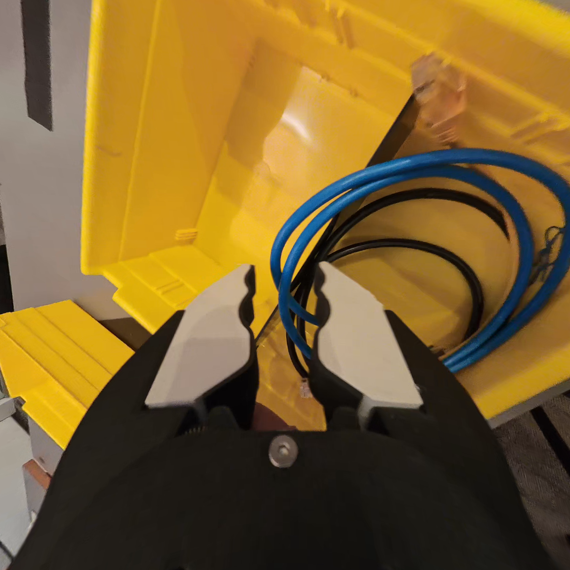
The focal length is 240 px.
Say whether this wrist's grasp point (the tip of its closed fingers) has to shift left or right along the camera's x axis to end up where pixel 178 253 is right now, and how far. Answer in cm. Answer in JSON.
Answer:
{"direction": "left", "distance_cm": 10.9}

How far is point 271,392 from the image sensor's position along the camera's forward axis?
179 millimetres

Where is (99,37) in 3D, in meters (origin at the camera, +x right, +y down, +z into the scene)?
(-0.089, -0.119, 0.115)

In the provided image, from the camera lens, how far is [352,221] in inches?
5.90

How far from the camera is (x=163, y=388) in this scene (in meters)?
0.065

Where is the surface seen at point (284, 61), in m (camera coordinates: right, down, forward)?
(0.000, -0.162, 0.174)

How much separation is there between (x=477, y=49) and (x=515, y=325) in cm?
15.0

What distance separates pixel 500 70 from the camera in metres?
0.079

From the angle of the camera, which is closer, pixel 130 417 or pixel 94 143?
pixel 130 417

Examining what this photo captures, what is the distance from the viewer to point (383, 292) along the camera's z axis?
0.200 m

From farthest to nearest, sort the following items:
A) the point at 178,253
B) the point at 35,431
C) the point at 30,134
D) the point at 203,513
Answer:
1. the point at 35,431
2. the point at 30,134
3. the point at 178,253
4. the point at 203,513

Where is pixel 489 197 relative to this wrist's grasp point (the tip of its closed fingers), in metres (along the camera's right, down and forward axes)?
(0.128, -0.044, 0.007)

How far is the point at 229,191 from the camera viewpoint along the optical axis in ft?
0.743

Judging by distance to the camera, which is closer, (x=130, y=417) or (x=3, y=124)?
(x=130, y=417)

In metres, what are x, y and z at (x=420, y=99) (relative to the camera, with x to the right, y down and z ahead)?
(0.050, -0.069, 0.089)

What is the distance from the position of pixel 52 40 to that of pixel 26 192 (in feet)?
0.739

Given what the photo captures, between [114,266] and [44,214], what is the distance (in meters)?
0.304

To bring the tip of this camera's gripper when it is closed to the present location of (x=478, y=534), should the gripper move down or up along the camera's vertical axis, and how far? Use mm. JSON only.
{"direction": "down", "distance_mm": 51}

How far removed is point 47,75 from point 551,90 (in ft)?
1.464

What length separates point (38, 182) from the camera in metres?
0.349

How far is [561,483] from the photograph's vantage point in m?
0.823

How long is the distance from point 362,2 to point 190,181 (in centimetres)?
16.7

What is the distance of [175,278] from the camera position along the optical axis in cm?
21.9

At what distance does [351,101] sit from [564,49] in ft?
0.414

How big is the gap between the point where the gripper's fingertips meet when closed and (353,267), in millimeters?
84

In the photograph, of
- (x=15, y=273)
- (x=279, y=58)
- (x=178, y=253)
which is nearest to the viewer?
(x=279, y=58)

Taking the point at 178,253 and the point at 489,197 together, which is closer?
the point at 489,197
